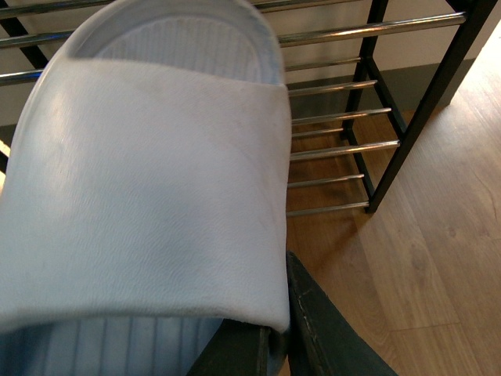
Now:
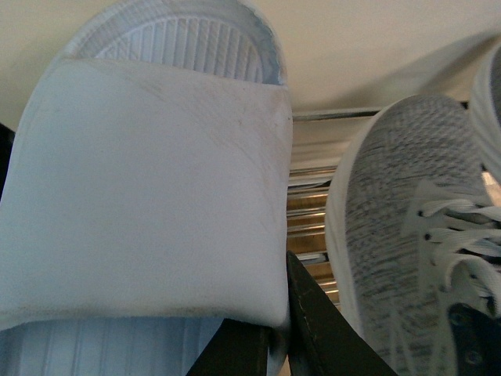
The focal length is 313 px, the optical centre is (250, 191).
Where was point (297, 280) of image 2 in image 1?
on the gripper
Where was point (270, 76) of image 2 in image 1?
moved
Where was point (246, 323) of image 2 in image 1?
on the gripper
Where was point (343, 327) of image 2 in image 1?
on the gripper
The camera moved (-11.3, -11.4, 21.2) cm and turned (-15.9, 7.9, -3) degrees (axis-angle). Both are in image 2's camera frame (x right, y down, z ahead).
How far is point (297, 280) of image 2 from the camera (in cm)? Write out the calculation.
Same point in image 1: it moves with the camera, so can't triangulate
Estimated depth ≈ 7.6 cm
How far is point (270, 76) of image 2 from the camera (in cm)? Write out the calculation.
Same point in image 1: it moved, so can't triangulate
Estimated depth ≈ 11.2 cm
